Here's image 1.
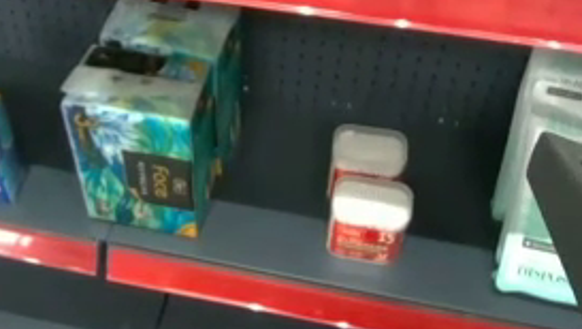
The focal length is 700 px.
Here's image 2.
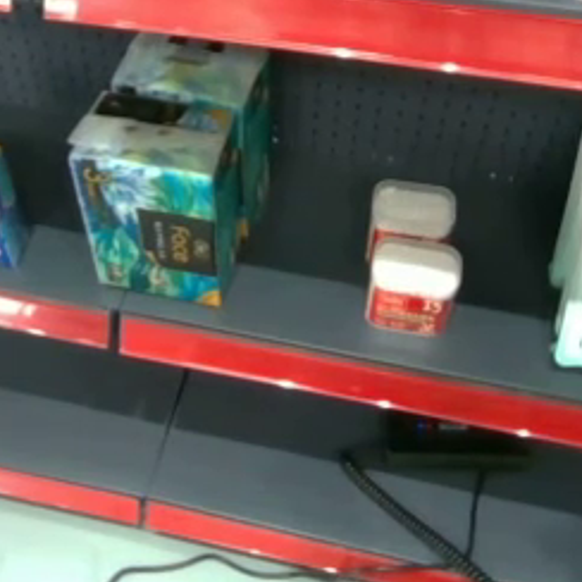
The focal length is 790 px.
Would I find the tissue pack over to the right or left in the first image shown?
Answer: Left
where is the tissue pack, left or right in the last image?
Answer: Left
